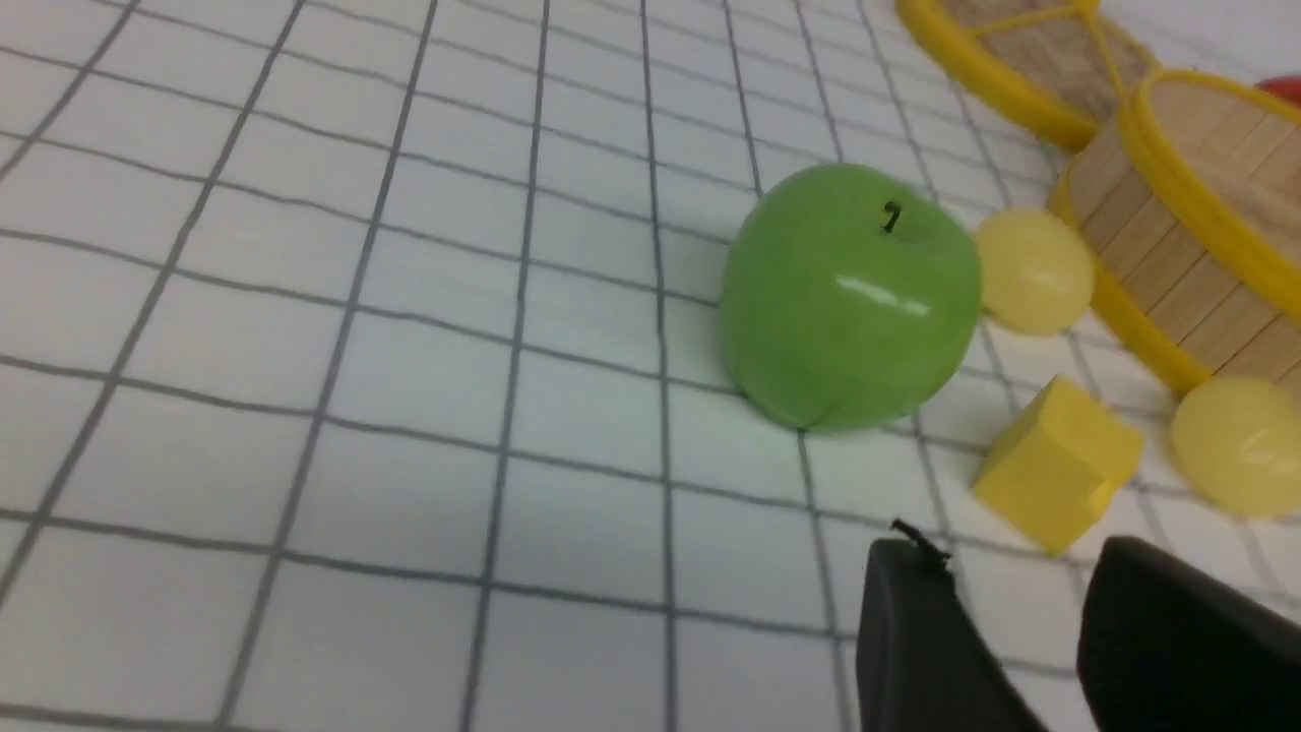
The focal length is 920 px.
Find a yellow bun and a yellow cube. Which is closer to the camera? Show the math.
Yellow bun: pixel (1235, 443), depth ≈ 34.1 cm
Yellow cube: pixel (1057, 462), depth ≈ 28.7 cm
Comparison: 28.7 < 34.1
Answer: yellow cube
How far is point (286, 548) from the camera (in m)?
0.209
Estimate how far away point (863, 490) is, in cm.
29.0
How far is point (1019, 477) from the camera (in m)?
0.296
